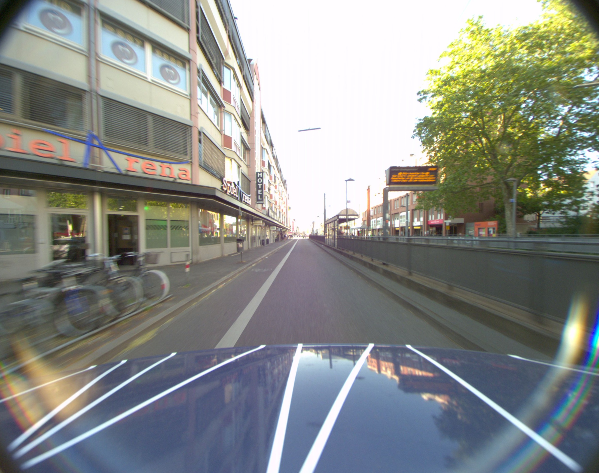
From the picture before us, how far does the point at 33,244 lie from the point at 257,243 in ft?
56.4

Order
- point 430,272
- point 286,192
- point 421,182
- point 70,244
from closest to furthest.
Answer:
point 430,272 < point 421,182 < point 70,244 < point 286,192

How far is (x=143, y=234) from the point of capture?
8700 mm

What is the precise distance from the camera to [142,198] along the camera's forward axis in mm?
8015

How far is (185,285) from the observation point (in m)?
6.53

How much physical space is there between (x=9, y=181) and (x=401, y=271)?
1109 centimetres

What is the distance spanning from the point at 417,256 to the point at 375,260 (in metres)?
2.92

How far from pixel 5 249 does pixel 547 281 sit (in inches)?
480

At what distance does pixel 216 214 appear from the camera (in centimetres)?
1318

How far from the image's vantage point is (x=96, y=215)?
24.6 feet

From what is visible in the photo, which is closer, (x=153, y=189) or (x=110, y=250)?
(x=153, y=189)

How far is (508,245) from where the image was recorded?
44.9 feet

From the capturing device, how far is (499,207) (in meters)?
31.3

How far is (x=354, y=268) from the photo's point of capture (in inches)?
354

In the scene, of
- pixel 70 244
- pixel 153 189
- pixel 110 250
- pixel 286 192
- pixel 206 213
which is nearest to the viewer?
pixel 153 189

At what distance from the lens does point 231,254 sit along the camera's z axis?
15268 millimetres

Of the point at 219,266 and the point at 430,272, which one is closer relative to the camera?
the point at 430,272

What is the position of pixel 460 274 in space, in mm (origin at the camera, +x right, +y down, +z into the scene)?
(2670, 598, 3517)

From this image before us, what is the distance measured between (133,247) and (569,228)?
110 feet

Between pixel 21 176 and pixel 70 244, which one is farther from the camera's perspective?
pixel 70 244

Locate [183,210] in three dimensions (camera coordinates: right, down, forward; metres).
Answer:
(-6.61, -1.59, 11.85)

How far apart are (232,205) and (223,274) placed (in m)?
4.92

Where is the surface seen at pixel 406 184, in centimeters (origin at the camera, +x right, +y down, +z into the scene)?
(347, -178, 692)
